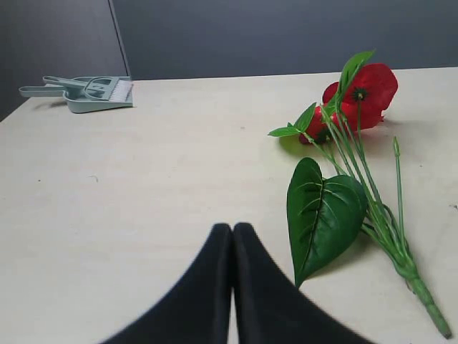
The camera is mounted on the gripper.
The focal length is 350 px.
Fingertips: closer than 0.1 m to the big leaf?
no
